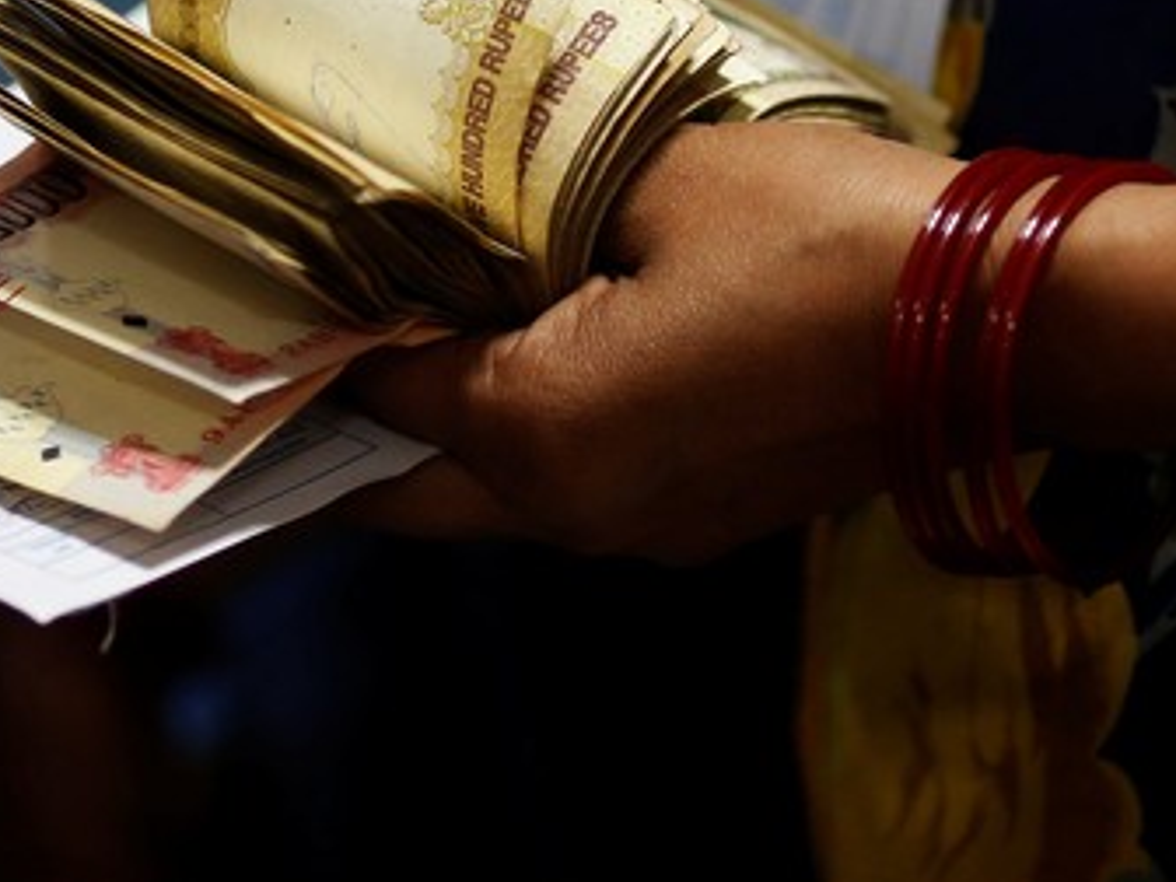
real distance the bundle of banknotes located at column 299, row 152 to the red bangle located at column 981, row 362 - 4.5 inches
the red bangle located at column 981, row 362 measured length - 2.5 inches
